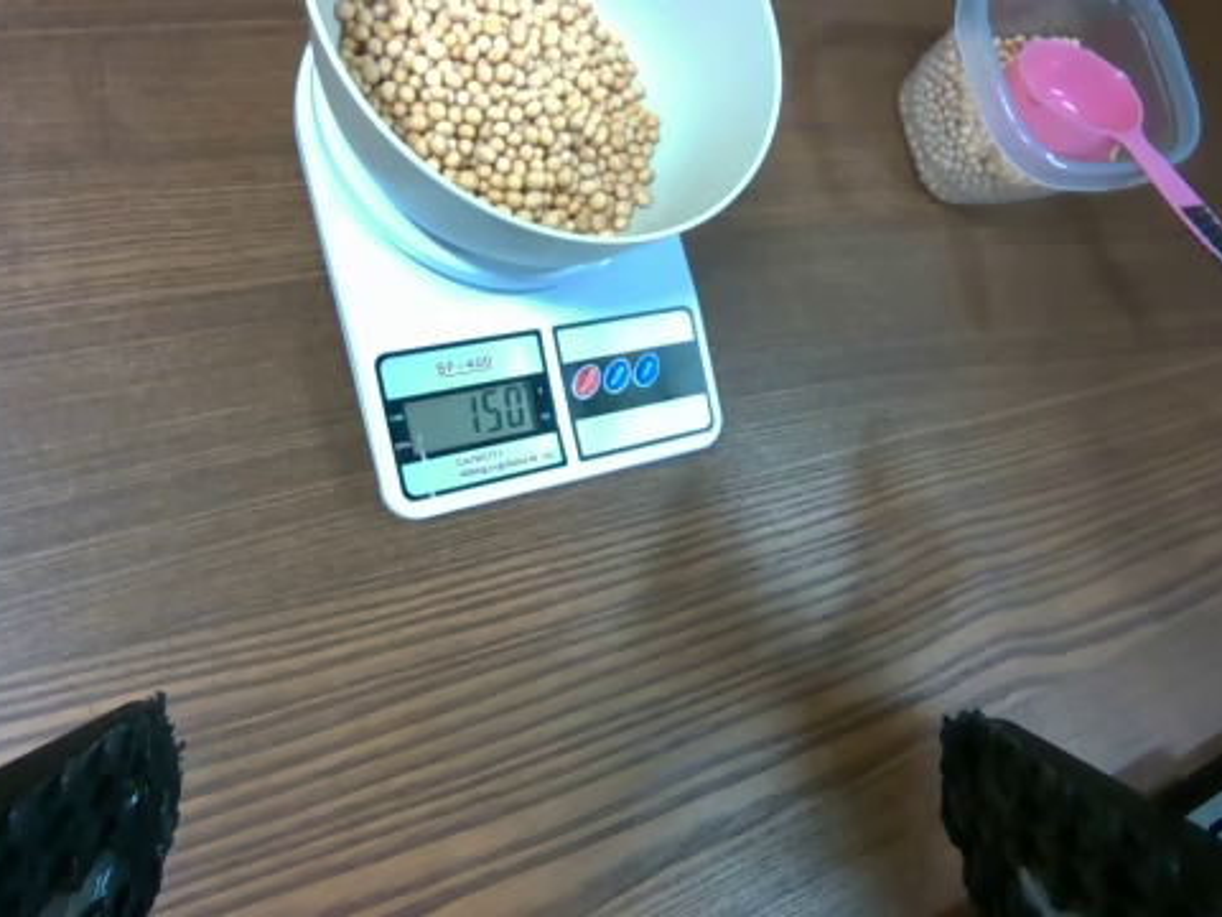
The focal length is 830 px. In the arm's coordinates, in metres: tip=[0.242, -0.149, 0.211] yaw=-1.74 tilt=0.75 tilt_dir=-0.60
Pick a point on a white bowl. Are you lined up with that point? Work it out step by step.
White bowl: pixel (706, 47)
Where the gripper would land if it went straight down: (348, 673)
Gap right in the image ≈ 0.109 m
Gap up in the image ≈ 0.237 m
Image right, in the arm's axes = (cos(yaw), sin(yaw)) = (cos(-1.74), sin(-1.74)) = (-0.168, -0.986)
Image up, in the arm's axes = (-sin(yaw), cos(yaw)) = (0.986, -0.168)
Move = gap right × image right + gap up × image up = 0.109 × (-0.168, -0.986) + 0.237 × (0.986, -0.168) = (0.215, -0.147) m
Target = tip + move = (0.242, -0.149) + (0.215, -0.147) = (0.457, -0.296) m
Length of the move = √(0.215² + (-0.147)²) = 0.260 m
Lined up (within 0.02 m)? 0.260 ≥ 0.02, so no
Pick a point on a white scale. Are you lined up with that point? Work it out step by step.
White scale: pixel (530, 373)
Where the gripper would land if it went straight down: (348, 673)
Gap right in the image ≈ 0.060 m
Gap up in the image ≈ 0.115 m
Image right, in the arm's axes = (cos(yaw), sin(yaw)) = (cos(-1.74), sin(-1.74)) = (-0.168, -0.986)
Image up, in the arm's axes = (-sin(yaw), cos(yaw)) = (0.986, -0.168)
Move = gap right × image right + gap up × image up = 0.060 × (-0.168, -0.986) + 0.115 × (0.986, -0.168) = (0.103, -0.078) m
Target = tip + move = (0.242, -0.149) + (0.103, -0.078) = (0.345, -0.227) m
Length of the move = √(0.103² + (-0.078)²) = 0.129 m
Lined up (within 0.02 m)? 0.129 ≥ 0.02, so no
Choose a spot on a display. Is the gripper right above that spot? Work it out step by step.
Display: pixel (479, 416)
Where the gripper would land if it went straight down: (348, 673)
Gap right in the image ≈ 0.040 m
Gap up in the image ≈ 0.096 m
Image right, in the arm's axes = (cos(yaw), sin(yaw)) = (cos(-1.74), sin(-1.74)) = (-0.168, -0.986)
Image up, in the arm's axes = (-sin(yaw), cos(yaw)) = (0.986, -0.168)
Move = gap right × image right + gap up × image up = 0.040 × (-0.168, -0.986) + 0.096 × (0.986, -0.168) = (0.088, -0.056) m
Target = tip + move = (0.242, -0.149) + (0.088, -0.056) = (0.330, -0.205) m
Length of the move = √(0.088² + (-0.056)²) = 0.104 m
Lined up (within 0.02 m)? 0.104 ≥ 0.02, so no
